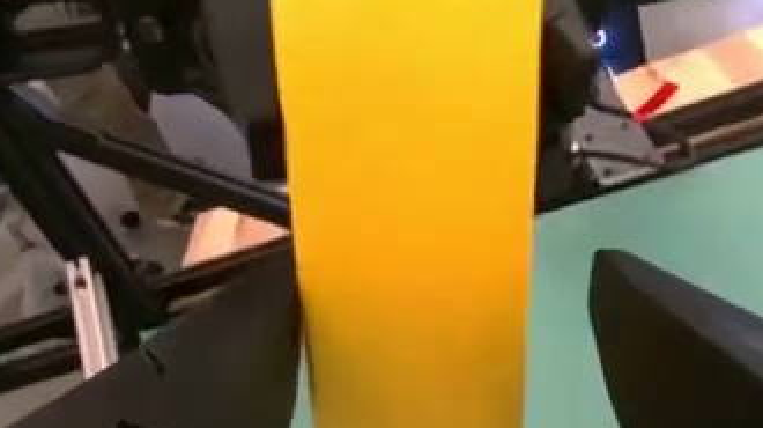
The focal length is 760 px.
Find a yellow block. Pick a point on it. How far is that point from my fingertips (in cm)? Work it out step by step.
Where the fingertips would meet: pixel (466, 297), depth ≈ 10.9 cm
Yellow block: pixel (405, 15), depth ≈ 8.0 cm
Ahead = object depth − fingertip depth = 8.0 − 10.9 = -2.9 cm
Right of the fingertips ≈ -0.9 cm
Down from the fingertips ≈ -3.5 cm
Distance = √(ahead² + right² + down²) = √((-2.9)² + (-0.9)² + (-3.5)²) = 4.6 cm
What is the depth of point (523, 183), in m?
0.089
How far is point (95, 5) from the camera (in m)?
0.166
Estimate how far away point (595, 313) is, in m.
0.107
